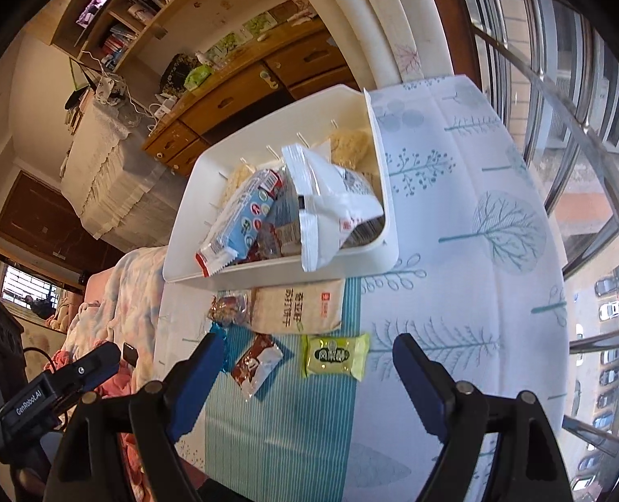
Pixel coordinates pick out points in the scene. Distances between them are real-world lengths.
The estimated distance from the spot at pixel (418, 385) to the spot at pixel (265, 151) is 41.4 cm.
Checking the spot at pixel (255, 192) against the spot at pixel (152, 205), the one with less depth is the spot at pixel (255, 192).
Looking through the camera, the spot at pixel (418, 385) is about 7.9 cm away.
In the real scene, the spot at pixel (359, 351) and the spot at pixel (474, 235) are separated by 17.0 cm, point to point.
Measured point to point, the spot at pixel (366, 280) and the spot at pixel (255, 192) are 16.5 cm apart.
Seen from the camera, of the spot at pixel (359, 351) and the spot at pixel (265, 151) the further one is the spot at pixel (265, 151).
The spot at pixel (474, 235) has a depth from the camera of 21.9 cm.
